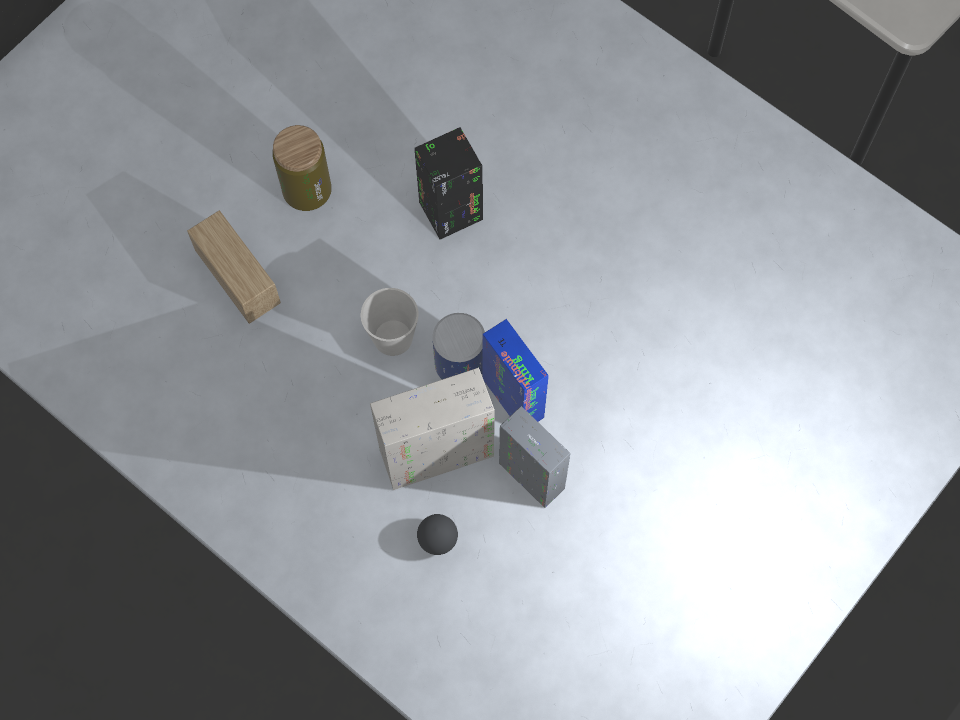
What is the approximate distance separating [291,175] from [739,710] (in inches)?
38.41

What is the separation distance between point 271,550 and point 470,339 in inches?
15.94

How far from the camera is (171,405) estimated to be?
2.299m

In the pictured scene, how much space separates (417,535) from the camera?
2.193 metres

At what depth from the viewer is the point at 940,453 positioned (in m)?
2.268

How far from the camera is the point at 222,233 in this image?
7.597 ft

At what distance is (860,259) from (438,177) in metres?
0.651

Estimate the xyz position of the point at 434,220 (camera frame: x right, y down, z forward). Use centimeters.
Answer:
(-6.7, -20.6, 235.7)

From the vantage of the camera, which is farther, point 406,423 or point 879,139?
point 879,139

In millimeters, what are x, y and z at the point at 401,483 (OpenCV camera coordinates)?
(-110, 173, 2235)

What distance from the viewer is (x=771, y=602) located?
7.198 ft

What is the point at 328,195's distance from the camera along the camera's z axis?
240.1 cm

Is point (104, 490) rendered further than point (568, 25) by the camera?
Yes

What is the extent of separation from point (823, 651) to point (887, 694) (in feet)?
0.443

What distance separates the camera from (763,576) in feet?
7.240

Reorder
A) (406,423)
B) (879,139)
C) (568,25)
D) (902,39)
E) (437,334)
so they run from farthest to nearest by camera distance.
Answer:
(879,139)
(902,39)
(568,25)
(437,334)
(406,423)

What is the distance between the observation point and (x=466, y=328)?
87.42 inches
